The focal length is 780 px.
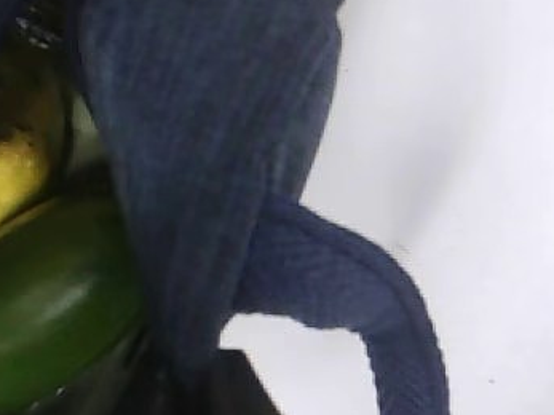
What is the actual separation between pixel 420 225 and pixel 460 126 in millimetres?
46

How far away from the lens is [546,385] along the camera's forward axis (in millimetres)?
349

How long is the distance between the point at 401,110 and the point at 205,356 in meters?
0.248

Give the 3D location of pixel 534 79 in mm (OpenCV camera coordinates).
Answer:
(109, -55, 354)

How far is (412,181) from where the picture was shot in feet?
1.129

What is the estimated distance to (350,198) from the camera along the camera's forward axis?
340 mm

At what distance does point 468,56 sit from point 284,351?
0.149 m

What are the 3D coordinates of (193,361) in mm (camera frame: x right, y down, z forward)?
(-12, 22, 112)

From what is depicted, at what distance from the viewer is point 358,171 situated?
341mm

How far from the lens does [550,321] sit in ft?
1.148

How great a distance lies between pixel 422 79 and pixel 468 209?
0.195 ft

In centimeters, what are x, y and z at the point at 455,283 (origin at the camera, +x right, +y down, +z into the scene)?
(7.6, 3.3, 34.5)

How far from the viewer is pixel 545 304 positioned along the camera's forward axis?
350 mm

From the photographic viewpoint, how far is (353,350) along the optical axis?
1.107 feet

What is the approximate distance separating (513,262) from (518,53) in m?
0.090

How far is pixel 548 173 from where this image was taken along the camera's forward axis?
1.157ft

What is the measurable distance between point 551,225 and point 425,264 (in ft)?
0.187

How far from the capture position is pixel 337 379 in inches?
13.22
